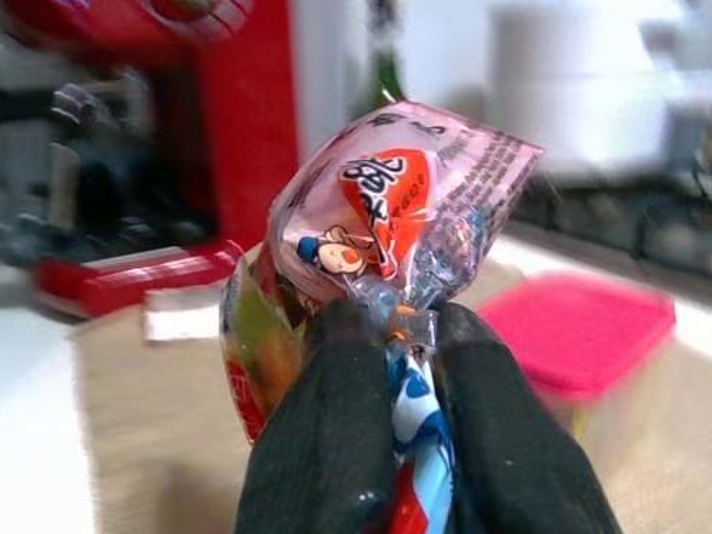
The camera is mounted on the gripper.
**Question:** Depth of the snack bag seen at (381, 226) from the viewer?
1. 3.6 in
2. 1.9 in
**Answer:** 1

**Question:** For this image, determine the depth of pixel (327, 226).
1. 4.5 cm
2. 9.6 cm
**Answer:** 2

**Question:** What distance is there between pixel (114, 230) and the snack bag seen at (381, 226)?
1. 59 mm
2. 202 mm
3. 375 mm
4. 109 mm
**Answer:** 3

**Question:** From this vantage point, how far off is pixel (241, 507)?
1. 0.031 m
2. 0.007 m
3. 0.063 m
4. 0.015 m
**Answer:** 3

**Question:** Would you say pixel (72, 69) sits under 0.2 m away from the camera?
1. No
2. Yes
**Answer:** 1

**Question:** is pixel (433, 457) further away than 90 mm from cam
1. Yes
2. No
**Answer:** 2

